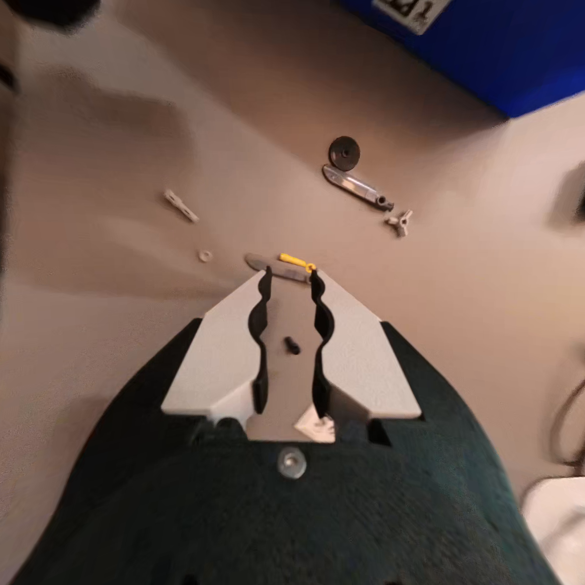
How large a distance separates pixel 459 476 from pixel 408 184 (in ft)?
0.675

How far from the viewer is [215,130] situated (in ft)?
0.551

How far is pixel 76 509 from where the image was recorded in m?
0.047

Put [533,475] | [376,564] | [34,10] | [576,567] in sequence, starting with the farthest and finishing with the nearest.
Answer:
[576,567], [533,475], [34,10], [376,564]

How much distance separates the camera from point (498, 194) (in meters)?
0.220

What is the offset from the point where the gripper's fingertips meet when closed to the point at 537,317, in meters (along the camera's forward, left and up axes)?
(0.098, -0.250, -0.040)

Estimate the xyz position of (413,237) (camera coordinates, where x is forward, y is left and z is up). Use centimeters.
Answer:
(20.9, -10.3, 4.7)

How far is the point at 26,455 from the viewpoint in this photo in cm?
17.2

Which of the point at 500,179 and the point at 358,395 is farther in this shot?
the point at 500,179

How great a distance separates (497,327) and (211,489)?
29.3 centimetres

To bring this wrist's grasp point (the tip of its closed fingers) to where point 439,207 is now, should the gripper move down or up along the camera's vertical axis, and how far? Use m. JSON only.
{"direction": "up", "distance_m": 0.058}

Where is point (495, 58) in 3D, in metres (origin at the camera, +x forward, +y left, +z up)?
(0.166, -0.137, 0.158)

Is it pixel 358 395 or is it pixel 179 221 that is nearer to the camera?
pixel 358 395

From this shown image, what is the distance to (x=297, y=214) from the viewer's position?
18.7 cm

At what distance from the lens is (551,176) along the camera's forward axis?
22.8 centimetres

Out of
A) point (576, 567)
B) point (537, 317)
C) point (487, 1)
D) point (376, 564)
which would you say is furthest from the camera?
point (576, 567)

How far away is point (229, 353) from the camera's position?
7.9 centimetres

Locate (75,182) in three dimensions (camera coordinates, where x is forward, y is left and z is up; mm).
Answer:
(156, 138, 70)

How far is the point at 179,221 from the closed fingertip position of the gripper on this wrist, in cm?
8.9

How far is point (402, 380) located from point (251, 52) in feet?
0.714

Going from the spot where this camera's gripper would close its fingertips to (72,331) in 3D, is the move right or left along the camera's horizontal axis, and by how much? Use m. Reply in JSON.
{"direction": "left", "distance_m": 0.150}

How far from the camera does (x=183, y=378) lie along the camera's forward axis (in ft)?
0.233

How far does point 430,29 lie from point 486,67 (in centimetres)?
4.8

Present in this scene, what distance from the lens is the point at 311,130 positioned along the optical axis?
18.0 centimetres

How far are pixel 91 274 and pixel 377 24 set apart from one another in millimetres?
265

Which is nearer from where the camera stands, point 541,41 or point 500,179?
point 541,41

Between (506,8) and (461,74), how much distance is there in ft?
0.167
